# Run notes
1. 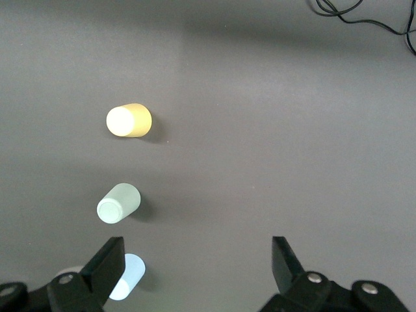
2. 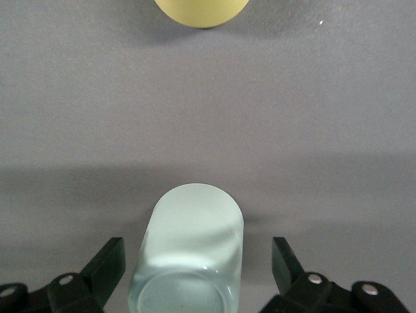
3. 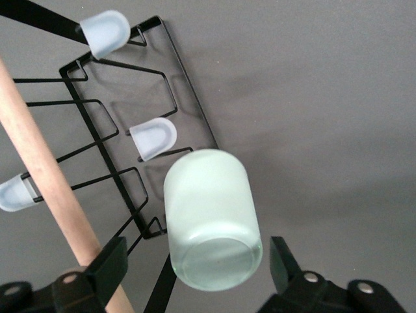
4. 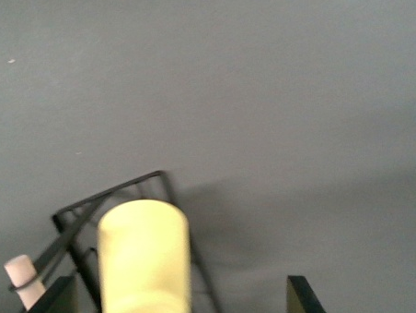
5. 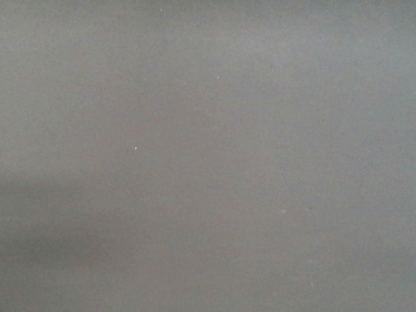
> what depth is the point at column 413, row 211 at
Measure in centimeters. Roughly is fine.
63 cm
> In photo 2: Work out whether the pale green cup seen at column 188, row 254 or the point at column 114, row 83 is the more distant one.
The point at column 114, row 83
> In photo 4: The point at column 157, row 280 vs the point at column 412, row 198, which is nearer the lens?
The point at column 157, row 280
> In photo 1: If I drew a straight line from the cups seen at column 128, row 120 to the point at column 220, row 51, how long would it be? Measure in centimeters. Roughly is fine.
24 cm
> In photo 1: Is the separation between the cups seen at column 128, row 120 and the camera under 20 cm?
No
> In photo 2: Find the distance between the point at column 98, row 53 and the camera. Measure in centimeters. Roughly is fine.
18 cm
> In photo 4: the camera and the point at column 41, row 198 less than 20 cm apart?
No
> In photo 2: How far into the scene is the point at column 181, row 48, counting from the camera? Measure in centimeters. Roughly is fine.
18 cm
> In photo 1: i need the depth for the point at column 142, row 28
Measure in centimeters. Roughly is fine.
53 cm
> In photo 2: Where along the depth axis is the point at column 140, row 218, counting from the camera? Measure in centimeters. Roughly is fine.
21 cm
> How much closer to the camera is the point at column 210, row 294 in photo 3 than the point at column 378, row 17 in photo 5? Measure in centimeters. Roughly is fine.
23 cm
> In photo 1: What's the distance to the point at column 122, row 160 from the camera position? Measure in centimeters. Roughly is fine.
59 cm
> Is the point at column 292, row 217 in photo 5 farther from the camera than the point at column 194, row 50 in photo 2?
Yes
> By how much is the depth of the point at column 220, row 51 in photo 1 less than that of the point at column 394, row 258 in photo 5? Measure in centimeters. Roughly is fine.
11 cm
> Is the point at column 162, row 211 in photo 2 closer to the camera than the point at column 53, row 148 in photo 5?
Yes
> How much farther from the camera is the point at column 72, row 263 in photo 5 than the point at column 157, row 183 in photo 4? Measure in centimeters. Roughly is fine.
21 cm
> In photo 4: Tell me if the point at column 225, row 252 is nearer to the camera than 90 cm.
Yes
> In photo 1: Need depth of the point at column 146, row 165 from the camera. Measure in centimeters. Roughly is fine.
59 cm
